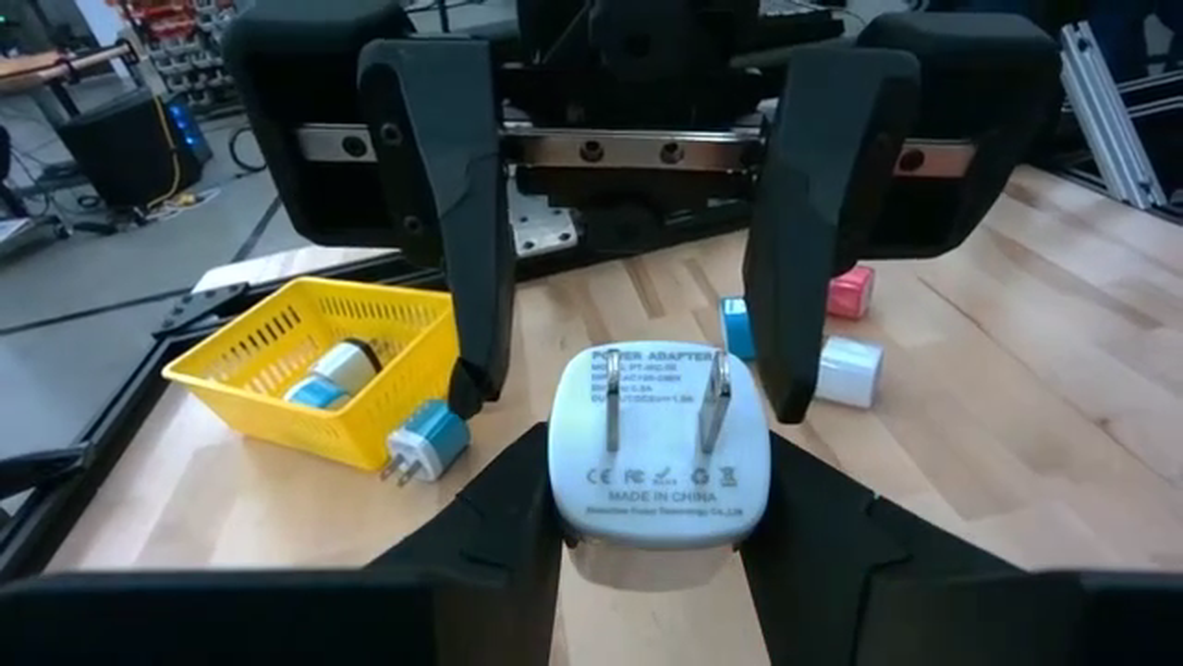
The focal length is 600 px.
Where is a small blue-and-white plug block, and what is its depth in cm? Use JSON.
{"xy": [429, 441], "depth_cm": 31.5}
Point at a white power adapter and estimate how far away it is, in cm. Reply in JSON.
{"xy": [658, 454], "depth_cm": 7.9}
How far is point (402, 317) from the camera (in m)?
0.401
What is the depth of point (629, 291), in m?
0.447
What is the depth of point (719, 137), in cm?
14.6
